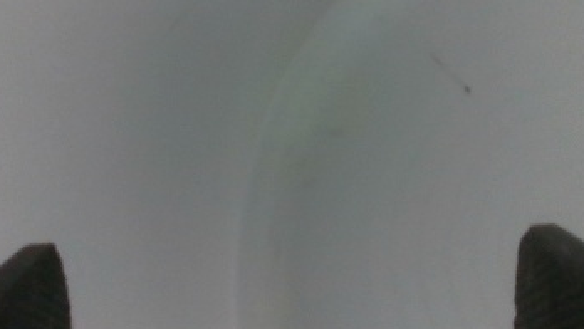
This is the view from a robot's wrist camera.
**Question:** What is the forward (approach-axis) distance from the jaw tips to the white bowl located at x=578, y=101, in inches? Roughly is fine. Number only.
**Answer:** 3

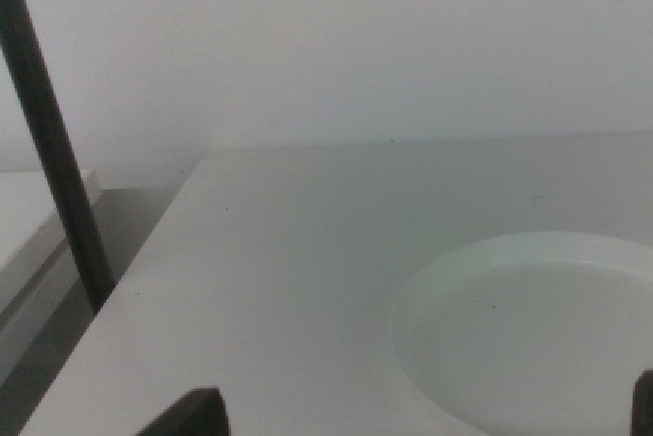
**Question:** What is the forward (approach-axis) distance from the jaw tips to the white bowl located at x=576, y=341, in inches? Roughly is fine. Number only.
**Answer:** 9

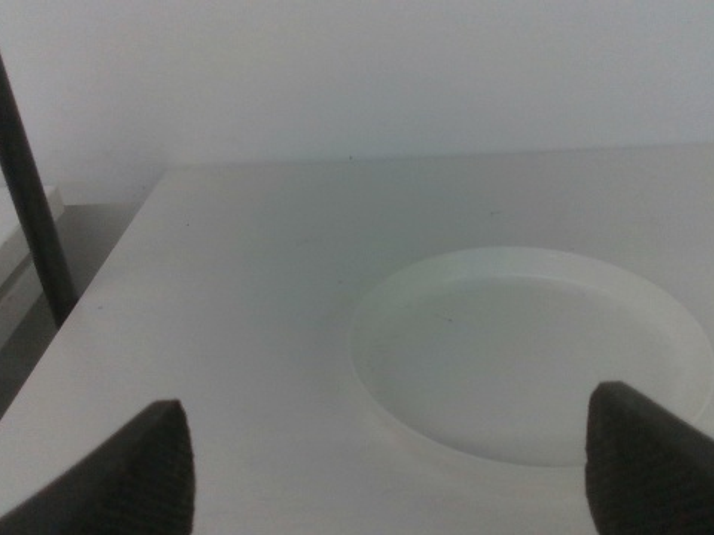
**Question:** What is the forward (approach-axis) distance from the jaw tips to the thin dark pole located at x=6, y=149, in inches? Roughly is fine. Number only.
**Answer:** 11

